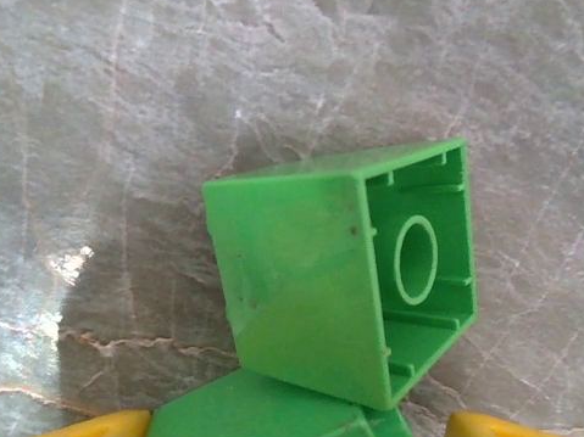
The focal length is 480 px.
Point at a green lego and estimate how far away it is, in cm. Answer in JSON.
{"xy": [345, 258], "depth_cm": 5.9}
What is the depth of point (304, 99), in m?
0.081
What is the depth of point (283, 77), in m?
0.080
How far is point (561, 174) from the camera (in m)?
0.089
